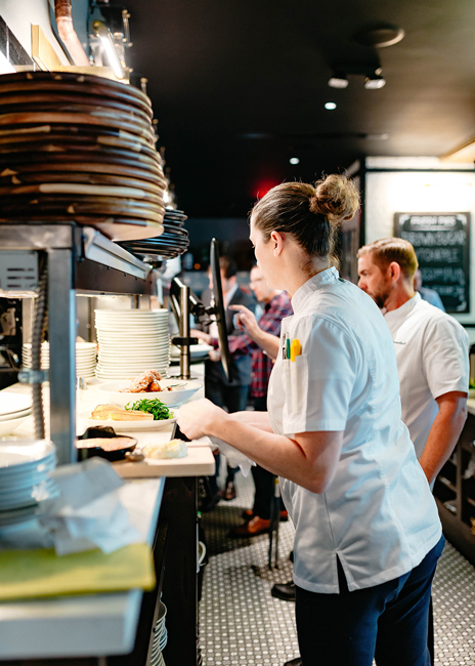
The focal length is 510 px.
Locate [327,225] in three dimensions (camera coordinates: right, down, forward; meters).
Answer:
(0.22, -0.26, 1.26)

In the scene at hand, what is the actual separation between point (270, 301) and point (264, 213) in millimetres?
2439

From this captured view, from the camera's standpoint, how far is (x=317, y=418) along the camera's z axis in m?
1.03

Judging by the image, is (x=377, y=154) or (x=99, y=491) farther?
(x=377, y=154)

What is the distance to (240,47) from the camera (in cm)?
325

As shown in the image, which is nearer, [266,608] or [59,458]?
[59,458]

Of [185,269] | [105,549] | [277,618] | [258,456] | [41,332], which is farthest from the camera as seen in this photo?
[185,269]

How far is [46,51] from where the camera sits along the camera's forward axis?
6.31ft

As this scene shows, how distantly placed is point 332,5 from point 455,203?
140 inches

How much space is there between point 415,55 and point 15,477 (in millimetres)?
3650

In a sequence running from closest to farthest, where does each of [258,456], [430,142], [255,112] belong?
[258,456] → [255,112] → [430,142]

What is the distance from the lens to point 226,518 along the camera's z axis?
3.54 m

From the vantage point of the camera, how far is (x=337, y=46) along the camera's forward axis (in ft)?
10.6

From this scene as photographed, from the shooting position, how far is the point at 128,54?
11.2 feet

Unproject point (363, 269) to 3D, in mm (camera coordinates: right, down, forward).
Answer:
(562, -280, 2264)

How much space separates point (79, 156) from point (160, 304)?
3074mm

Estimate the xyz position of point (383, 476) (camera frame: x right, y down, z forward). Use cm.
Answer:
(33, 33, 116)

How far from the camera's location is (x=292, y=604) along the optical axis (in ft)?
8.30

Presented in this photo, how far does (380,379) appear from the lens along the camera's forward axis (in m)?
1.17

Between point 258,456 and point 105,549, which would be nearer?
point 105,549

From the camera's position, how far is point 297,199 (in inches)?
49.3

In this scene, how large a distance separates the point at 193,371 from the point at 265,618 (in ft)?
4.27

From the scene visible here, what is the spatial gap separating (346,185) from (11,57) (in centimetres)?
111
